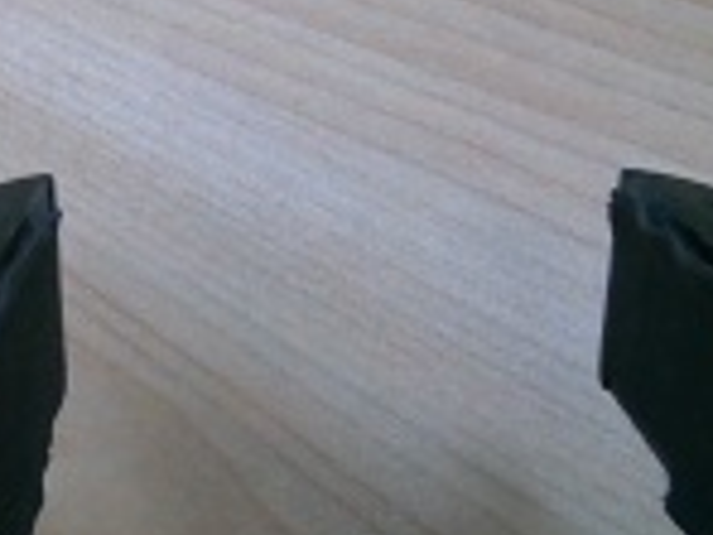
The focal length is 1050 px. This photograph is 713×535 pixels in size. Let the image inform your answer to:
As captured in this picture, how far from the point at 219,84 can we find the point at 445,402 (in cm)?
5.4

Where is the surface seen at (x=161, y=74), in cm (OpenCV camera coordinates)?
(-2.8, -2.8, 14.6)

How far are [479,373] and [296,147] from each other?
39mm

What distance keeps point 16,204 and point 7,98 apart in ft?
0.20

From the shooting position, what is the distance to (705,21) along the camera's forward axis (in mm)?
155

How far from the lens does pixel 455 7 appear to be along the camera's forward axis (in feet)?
0.51

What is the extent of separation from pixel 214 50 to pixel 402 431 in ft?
0.20

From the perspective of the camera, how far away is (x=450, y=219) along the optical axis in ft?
0.46

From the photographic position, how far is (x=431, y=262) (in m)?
0.14

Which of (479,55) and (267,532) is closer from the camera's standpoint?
(267,532)

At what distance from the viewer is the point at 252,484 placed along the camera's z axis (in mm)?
123

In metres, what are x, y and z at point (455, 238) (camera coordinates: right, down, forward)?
(0.012, -0.004, 0.138)

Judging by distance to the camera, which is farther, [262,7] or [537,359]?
[262,7]

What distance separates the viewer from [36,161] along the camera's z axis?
5.46 inches

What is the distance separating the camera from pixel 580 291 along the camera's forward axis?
0.14 meters

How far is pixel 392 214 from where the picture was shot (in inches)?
5.46

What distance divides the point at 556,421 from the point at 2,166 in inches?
3.09

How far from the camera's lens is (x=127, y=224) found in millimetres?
136

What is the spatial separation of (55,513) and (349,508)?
0.110 feet

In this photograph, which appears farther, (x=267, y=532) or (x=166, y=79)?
(x=166, y=79)

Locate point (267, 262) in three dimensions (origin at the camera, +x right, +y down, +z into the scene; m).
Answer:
(-0.012, -0.001, 0.135)
